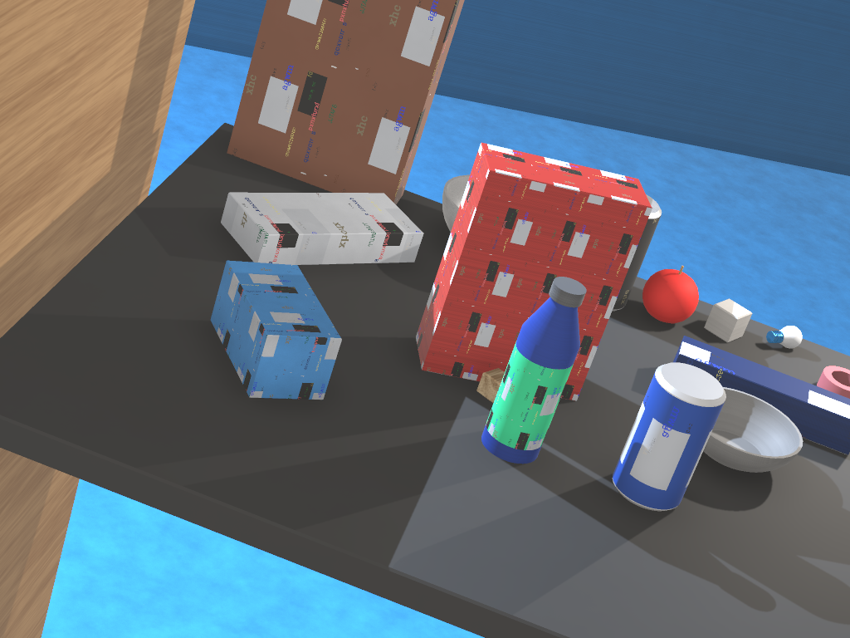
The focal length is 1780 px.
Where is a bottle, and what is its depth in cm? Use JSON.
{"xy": [535, 375], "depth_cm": 155.5}
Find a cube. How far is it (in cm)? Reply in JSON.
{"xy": [728, 320], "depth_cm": 193.2}
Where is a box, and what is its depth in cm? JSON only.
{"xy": [779, 390], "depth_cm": 178.7}
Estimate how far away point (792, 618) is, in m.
1.512
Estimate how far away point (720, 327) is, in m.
1.940
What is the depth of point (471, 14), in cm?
489.1
